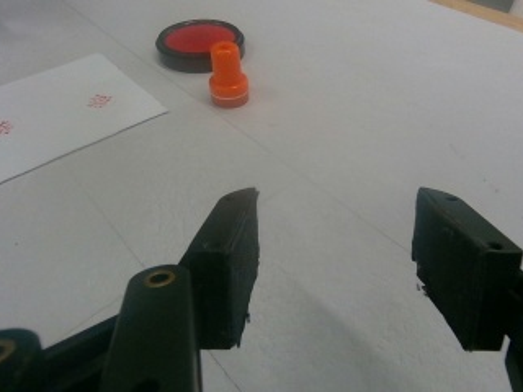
Query: What gripper opening do I need for the stamp?
Result: 0.8 inches
Query: How long is the stamp, as best you can tell?
Result: 1.6 inches
Query: So how far away from us is the stamp in this picture?
Result: 8.9 inches
